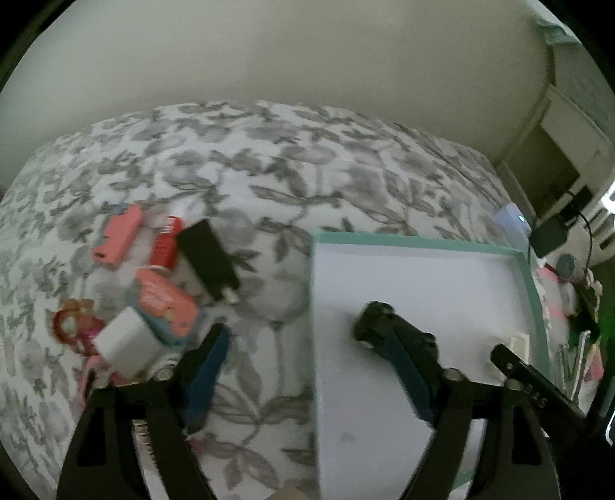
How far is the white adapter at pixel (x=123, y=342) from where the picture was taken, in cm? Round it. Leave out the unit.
11
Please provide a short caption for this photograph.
A robotic gripper is positioned above a floral-patterned surface holding assorted small items and a white tray.
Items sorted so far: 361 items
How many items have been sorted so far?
361 items
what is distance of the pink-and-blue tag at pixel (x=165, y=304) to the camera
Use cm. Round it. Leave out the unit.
15
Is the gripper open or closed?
The gripper is open, with its two fingers spread apart.
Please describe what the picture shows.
The picture shows a floral-patterned cloth with a cluster of small colourful objects on the left and a white tray with a green rim on the right containing a black item, with dark gripper fingers in the foreground.
